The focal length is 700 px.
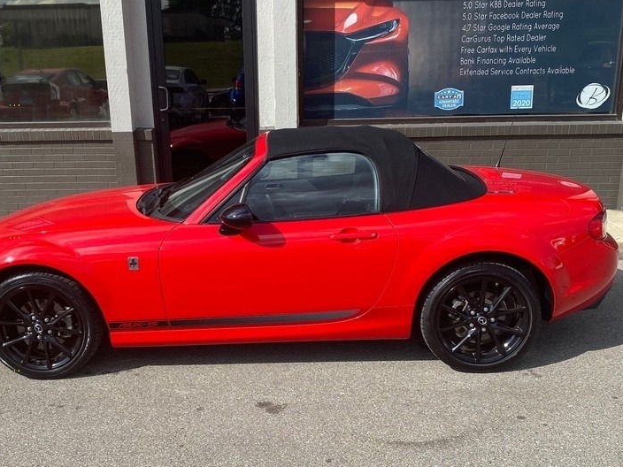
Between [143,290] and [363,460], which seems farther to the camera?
[143,290]

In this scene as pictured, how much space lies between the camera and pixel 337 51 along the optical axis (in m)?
8.29

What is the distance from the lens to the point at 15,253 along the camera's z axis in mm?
4255

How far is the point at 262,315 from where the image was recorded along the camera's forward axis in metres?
4.33

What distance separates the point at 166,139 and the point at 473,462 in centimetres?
604

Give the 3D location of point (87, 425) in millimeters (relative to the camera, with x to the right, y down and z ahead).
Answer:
(-1247, 1069, 3794)

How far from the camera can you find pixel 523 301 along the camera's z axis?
14.3 ft

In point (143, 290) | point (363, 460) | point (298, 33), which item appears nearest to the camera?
point (363, 460)

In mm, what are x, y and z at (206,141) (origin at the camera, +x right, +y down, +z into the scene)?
(-1273, -1117, 8484)

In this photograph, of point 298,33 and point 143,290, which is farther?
point 298,33

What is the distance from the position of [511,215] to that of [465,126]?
13.1ft

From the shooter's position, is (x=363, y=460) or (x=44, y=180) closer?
(x=363, y=460)

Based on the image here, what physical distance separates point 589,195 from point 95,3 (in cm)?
606

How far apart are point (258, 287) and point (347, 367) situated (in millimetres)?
801

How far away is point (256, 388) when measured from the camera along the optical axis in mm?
4211

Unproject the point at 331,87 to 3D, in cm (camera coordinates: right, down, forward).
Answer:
(23, -173, 837)

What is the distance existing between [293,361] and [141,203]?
1.56 m

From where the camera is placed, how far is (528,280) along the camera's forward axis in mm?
4360

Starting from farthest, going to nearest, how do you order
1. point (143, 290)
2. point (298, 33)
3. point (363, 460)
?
point (298, 33) → point (143, 290) → point (363, 460)

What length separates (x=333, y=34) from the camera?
825cm

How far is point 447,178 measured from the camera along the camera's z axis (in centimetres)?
463

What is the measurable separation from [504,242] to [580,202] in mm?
686

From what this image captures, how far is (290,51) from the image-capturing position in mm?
7865
